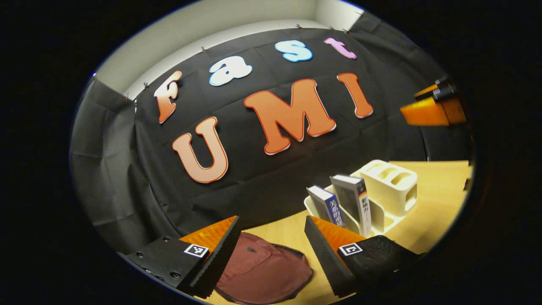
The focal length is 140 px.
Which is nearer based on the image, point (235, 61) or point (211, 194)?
point (235, 61)

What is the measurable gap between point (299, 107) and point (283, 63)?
0.800 ft

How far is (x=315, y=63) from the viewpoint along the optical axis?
447 millimetres

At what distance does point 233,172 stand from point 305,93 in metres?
0.48

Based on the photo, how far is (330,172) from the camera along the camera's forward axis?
55.8cm

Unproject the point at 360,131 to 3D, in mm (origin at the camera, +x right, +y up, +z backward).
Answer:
(422, 119, -513)

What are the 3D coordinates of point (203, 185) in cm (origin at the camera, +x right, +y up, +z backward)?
(-31.2, -16.4, -57.0)

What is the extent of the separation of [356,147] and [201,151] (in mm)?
697

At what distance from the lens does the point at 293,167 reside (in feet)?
1.80

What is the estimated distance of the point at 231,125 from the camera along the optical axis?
51.6 cm

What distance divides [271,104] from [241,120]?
13.5 centimetres

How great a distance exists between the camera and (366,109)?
482 millimetres

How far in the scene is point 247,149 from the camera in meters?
0.54

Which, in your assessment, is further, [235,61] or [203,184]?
[203,184]

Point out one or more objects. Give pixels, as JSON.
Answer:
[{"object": "maroon schoolbag", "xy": [262, 270]}, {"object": "white bookshelf", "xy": [392, 187]}, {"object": "wooden table", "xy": [431, 211]}]

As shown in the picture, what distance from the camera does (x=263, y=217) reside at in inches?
24.09

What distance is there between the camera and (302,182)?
1.861 ft
